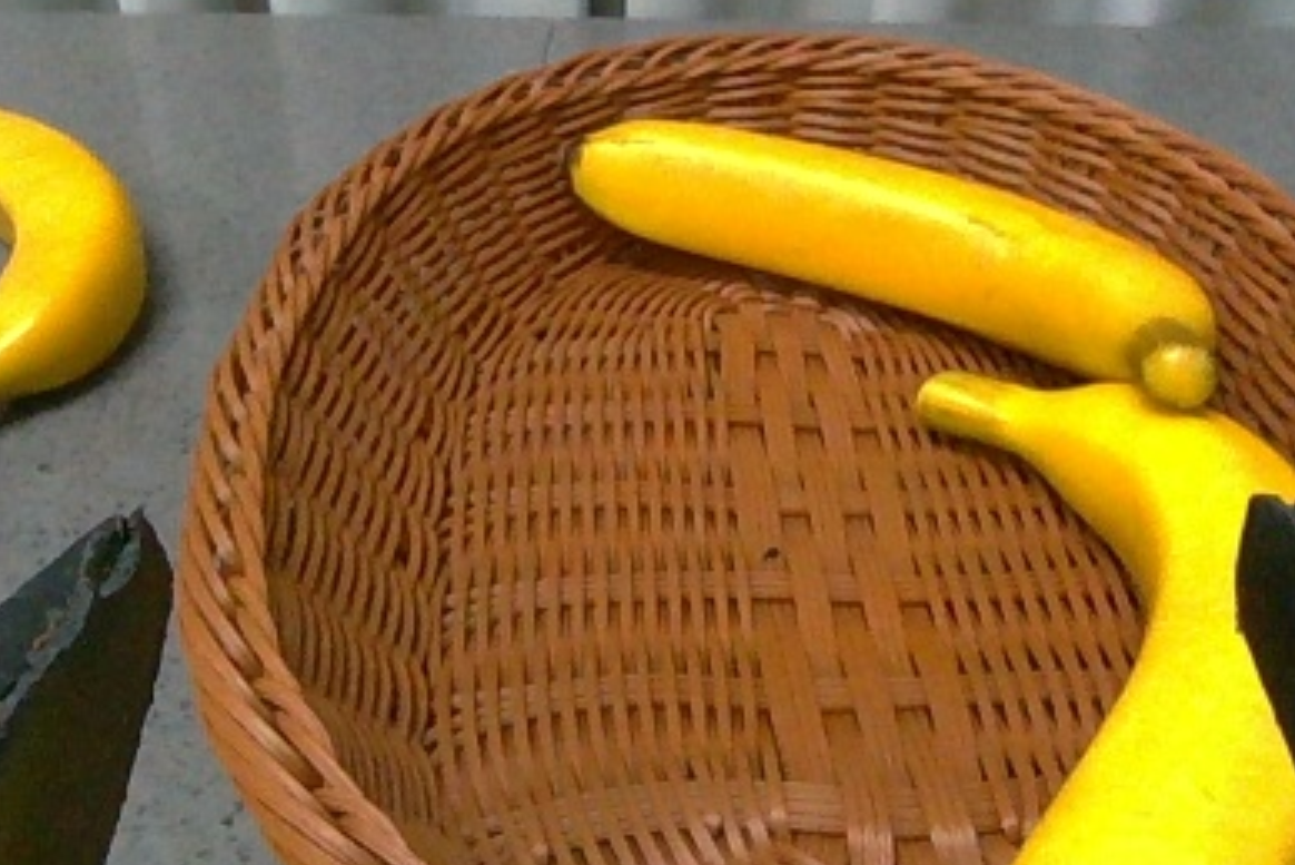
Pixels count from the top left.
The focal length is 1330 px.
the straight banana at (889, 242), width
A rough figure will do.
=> around 4 cm
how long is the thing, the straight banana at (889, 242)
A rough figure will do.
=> around 18 cm
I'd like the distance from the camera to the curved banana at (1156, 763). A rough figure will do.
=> around 22 cm
